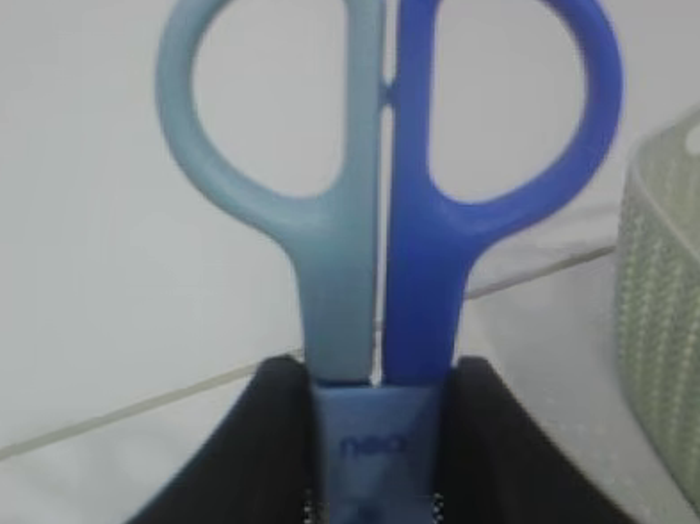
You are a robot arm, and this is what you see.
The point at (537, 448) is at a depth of 9.4 centimeters.
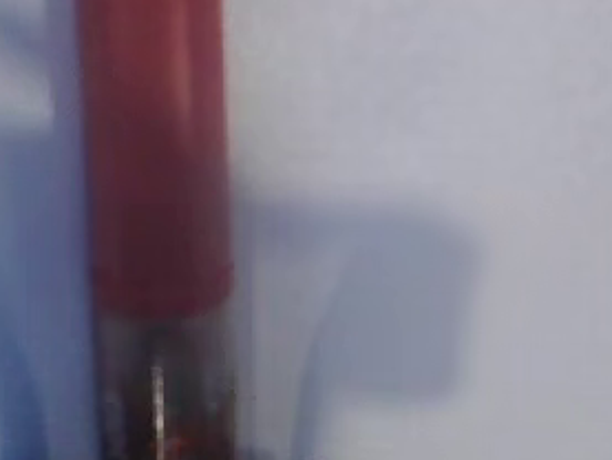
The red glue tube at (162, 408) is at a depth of 10.1 centimeters.
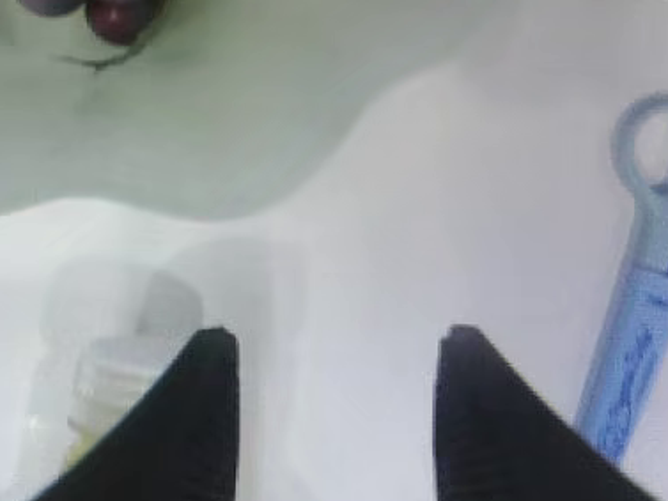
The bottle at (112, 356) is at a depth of 21.1 centimeters.
